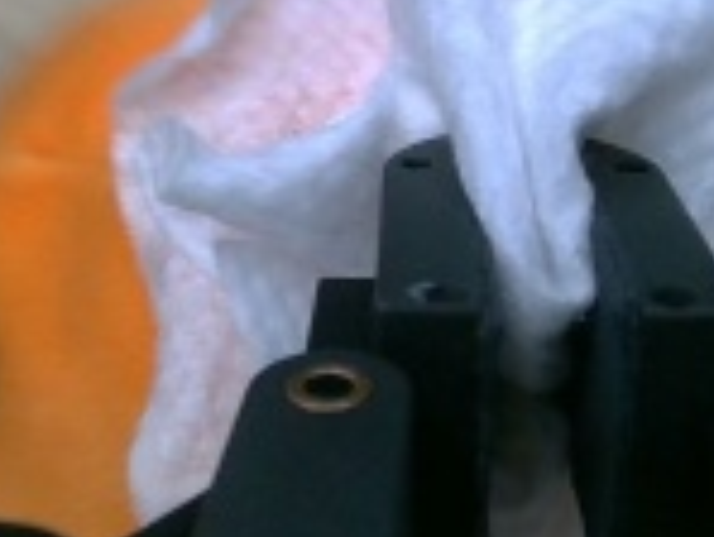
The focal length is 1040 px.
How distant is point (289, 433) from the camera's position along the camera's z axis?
0.215 ft

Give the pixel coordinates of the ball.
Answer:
(31, 266)

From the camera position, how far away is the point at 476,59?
9.4 centimetres

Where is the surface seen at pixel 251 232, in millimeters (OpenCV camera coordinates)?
(-10, -4, 102)

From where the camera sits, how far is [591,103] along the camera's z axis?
9.5 centimetres

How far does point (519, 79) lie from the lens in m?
0.095

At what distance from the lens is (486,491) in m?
0.078

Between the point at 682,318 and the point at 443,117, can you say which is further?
the point at 443,117

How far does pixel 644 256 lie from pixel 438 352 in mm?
18

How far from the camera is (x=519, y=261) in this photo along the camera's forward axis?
86 mm

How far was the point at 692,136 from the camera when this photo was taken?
10.6 centimetres

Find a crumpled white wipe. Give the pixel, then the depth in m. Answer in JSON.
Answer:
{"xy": [567, 79], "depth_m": 0.095}

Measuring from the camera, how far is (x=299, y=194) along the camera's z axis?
9.9cm

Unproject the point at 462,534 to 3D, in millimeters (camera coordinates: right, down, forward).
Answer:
(8, 19, 77)

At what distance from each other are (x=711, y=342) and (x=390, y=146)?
0.039 meters

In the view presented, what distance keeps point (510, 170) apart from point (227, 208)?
0.028 meters
